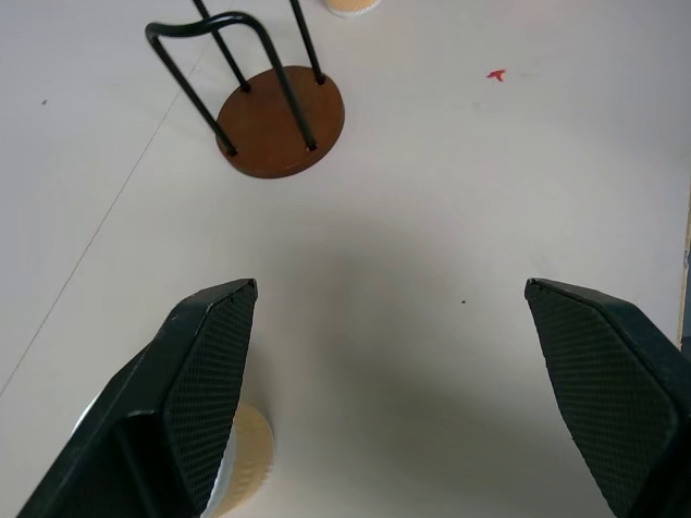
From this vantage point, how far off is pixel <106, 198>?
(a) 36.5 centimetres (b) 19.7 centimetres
a
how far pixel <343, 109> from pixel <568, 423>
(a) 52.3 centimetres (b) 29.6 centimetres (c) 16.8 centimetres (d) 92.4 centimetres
b
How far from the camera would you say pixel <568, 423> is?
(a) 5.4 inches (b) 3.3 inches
b
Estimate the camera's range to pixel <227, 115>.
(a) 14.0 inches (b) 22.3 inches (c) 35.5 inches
a
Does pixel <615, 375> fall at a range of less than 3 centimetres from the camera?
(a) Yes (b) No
b
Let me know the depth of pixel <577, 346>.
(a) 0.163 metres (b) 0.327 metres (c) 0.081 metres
c
